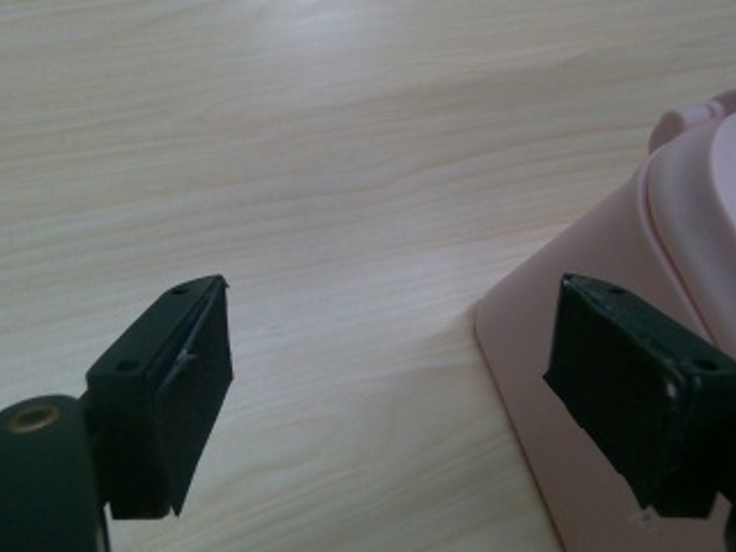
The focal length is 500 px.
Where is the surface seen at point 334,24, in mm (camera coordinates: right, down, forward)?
(-20, -152, 299)

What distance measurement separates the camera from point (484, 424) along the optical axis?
0.785ft

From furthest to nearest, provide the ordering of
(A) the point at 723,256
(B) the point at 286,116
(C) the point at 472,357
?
1. (B) the point at 286,116
2. (C) the point at 472,357
3. (A) the point at 723,256

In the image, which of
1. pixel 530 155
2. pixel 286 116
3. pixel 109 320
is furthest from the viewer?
pixel 530 155

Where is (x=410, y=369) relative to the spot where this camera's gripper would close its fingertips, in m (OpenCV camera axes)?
(0.016, 0.037, 0.126)

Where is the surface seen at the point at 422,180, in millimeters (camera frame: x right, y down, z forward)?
(29, -52, 276)

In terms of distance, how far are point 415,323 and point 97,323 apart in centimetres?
14.7

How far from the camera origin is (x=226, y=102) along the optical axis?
26.5 centimetres

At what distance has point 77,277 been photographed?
219 millimetres

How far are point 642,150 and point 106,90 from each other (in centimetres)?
31.4

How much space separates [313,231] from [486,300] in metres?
0.092

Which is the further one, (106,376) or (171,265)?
(171,265)

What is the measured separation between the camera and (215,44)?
276 mm

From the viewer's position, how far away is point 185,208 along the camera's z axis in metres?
0.241

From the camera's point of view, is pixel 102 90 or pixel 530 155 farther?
pixel 530 155

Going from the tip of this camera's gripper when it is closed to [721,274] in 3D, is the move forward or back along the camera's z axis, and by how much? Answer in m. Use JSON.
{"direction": "forward", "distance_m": 0.023}

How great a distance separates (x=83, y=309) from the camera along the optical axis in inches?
8.48

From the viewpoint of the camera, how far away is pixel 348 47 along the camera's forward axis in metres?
0.296

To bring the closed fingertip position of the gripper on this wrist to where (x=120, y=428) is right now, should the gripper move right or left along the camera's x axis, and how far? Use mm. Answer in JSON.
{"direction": "left", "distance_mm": 38}

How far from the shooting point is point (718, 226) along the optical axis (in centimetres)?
13.7

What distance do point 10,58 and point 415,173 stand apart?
0.219 meters

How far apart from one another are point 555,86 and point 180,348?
31.3 centimetres

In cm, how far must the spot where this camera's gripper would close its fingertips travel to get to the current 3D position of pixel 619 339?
4.9

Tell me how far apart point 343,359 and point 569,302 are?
152mm

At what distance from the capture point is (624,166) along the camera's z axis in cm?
31.1

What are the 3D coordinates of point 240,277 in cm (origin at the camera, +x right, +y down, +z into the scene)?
(-6.1, 0.1, 23.6)
